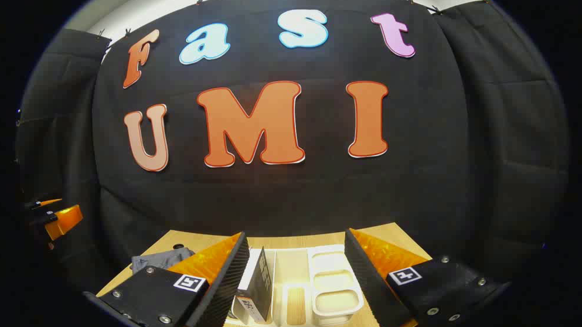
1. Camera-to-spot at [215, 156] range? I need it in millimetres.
619 millimetres
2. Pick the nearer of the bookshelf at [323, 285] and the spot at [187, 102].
the bookshelf at [323, 285]
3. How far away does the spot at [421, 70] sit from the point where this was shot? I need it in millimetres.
531 millimetres
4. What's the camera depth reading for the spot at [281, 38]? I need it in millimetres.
503 millimetres
